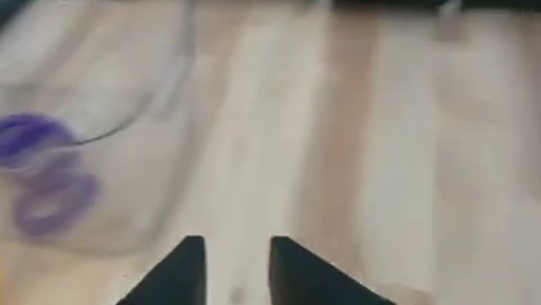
Question: How far does the surface at (276, 57) lie from the point of view of this shot?
A. 28.2 centimetres
B. 43.1 centimetres
C. 18.5 centimetres
D. 65.7 centimetres
Answer: B.

Question: How far does the surface at (433, 51) lie from the point of view of this shot?
A. 123.8 centimetres
B. 208.9 centimetres
C. 43.5 centimetres
D. 73.4 centimetres
Answer: C.

Question: How far does the surface at (183, 17) lie from the point of view of this shot?
A. 47.8 centimetres
B. 27.6 centimetres
Answer: A.

Question: How far does the surface at (287, 191) lie from the point of view of this shot?
A. 15.6 centimetres
B. 22.7 centimetres
C. 32.9 centimetres
Answer: C.

Question: How far does the surface at (357, 145) lie from the point of view of this shot?
A. 128.5 centimetres
B. 54.8 centimetres
C. 35.8 centimetres
D. 83.9 centimetres
Answer: C.

Question: How far does the surface at (122, 188) lie from the point of view of this shot?
A. 323.4 centimetres
B. 150.7 centimetres
C. 32.7 centimetres
D. 70.2 centimetres
Answer: C.

Question: Let me know the depth of the surface at (95, 89).
A. 40.1 centimetres
B. 11.1 centimetres
C. 5.9 centimetres
D. 21.2 centimetres
Answer: A.

Question: Quick check: how far is the surface at (433, 51) from the surface at (95, 89)?
A. 60.5 centimetres
B. 28.3 centimetres
Answer: B.

